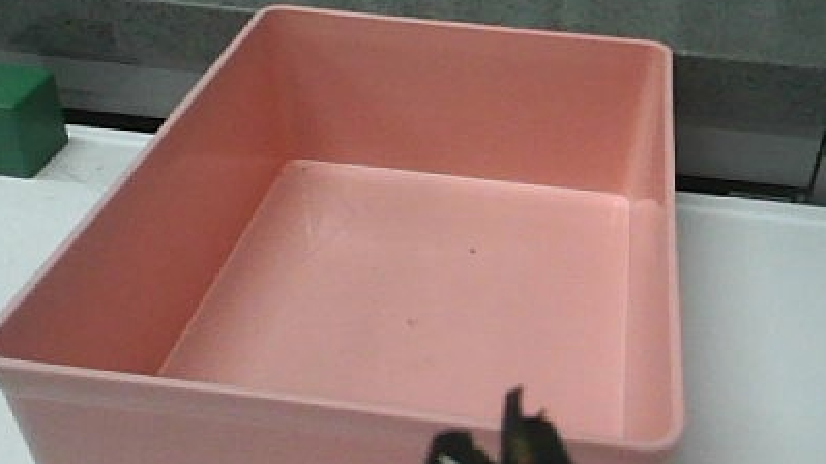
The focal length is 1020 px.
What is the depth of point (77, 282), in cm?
40.1
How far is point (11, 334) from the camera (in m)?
0.36
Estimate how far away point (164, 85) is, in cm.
65.4
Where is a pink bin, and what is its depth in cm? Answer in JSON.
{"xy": [394, 220], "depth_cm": 59.2}
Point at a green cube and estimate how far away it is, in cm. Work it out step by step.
Position in the image: (3, 125)
Opposite edges: (3, 65), (3, 172)
Apparent span = 172 − 65 = 107 px
True span ≈ 6.7 cm
Depth = focal length × true span / apparent span = 1020 × 6.7 / 107 = 63.9 cm
